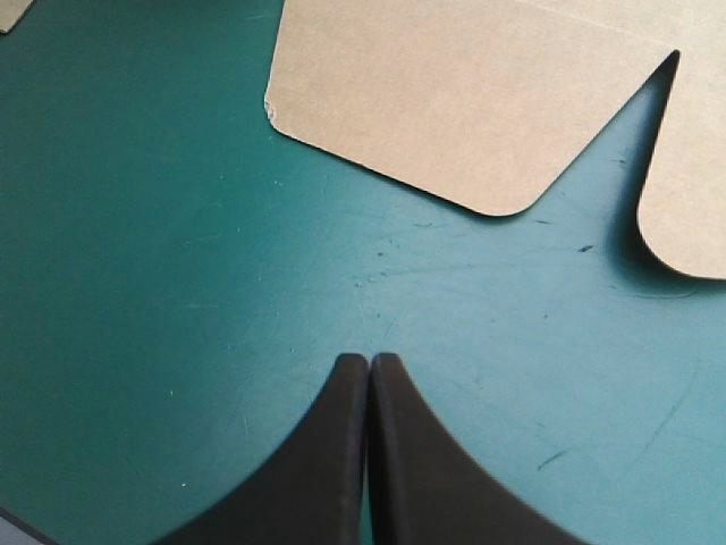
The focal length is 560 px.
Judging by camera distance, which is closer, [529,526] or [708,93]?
[529,526]

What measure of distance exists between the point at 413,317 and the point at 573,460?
2.91 inches

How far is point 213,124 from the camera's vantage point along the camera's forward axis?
0.246 meters

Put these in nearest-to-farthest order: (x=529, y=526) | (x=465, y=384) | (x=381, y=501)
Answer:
(x=529, y=526)
(x=381, y=501)
(x=465, y=384)

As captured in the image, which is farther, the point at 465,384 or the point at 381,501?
the point at 465,384

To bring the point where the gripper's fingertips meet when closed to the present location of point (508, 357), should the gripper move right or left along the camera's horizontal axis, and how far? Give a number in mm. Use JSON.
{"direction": "right", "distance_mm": 53}

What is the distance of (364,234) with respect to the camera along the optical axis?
0.227 meters

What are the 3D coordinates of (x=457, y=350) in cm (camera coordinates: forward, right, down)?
(21.1, 3.6, 3.9)

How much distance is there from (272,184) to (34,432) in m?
0.128

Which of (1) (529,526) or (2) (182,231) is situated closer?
(1) (529,526)

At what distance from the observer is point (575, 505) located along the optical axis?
19.2 centimetres

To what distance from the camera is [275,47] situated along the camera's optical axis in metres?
0.255

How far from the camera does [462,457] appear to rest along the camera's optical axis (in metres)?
0.080

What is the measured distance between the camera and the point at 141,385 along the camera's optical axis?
211 mm

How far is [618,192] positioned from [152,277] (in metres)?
0.190

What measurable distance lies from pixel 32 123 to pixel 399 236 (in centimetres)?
17.0

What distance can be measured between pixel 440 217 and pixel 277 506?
0.565 feet

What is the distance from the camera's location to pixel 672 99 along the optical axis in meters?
0.231

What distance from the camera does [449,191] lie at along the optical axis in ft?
0.750

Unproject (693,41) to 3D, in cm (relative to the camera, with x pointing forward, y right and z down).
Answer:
(23.8, 14.0, -8.6)

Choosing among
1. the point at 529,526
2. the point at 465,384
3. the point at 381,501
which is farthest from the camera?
the point at 465,384

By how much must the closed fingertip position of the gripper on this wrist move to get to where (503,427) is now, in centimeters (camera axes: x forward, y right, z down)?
(7.9, 4.9, 3.3)

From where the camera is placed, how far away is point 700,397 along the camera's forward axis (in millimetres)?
200

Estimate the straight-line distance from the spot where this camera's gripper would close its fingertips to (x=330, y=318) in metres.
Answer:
0.095

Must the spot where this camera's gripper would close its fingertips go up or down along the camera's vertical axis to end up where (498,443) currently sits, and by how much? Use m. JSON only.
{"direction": "down", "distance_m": 0.038}

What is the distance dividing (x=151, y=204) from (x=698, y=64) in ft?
0.769

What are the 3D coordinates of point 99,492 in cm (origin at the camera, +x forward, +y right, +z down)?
(20.0, -9.3, 8.7)
